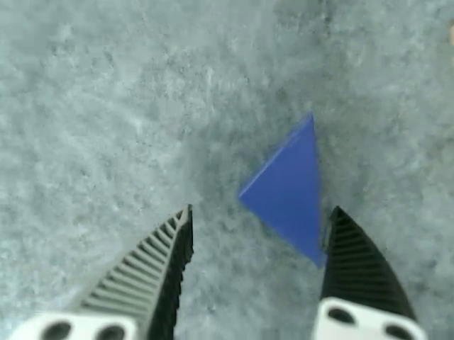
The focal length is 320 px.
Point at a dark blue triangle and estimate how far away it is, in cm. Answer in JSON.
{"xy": [282, 194], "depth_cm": 13.3}
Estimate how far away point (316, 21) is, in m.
0.137
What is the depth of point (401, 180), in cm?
14.2
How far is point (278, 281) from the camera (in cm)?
14.6
